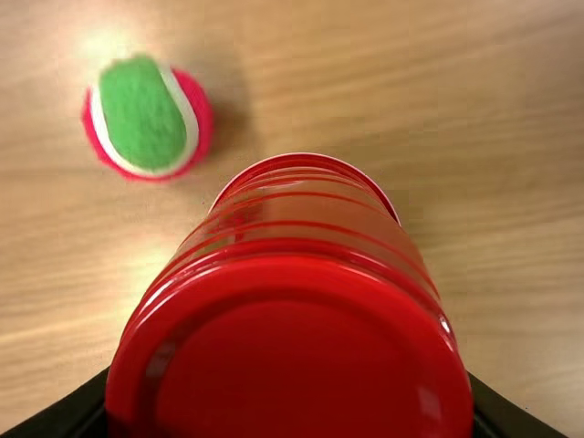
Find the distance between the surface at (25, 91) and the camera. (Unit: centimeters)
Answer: 24.2cm
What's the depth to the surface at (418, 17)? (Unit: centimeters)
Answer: 21.0cm
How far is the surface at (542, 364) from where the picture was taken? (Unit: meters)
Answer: 0.214m
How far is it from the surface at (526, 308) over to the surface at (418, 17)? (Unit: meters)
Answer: 0.188m
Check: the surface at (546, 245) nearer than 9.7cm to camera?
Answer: No
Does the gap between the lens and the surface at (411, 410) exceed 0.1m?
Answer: No
